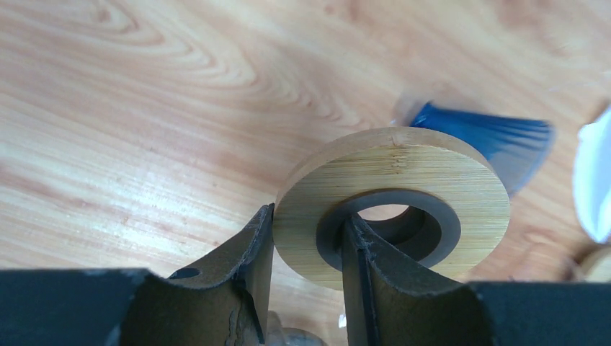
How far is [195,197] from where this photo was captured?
0.228 meters

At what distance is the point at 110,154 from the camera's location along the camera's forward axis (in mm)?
210

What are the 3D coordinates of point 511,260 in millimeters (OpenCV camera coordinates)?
(207, 88, 319)

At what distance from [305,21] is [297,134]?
86 mm

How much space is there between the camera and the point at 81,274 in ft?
0.109

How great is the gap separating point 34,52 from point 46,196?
9.1 centimetres

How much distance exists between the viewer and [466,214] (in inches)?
4.85

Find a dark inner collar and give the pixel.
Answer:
(393, 205)

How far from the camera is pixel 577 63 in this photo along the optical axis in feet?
1.039

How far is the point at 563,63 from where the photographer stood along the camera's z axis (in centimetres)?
31.2

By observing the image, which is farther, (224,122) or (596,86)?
(596,86)

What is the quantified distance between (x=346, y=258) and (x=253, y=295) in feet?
0.159

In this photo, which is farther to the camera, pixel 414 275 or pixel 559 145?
pixel 559 145

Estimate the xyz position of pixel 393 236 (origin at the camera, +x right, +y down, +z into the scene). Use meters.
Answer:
(0.041, 0.030, 0.153)

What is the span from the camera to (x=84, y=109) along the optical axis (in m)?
0.203

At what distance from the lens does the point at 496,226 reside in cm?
12.8

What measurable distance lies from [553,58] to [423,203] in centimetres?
30.3

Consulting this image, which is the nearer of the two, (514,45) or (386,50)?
(386,50)
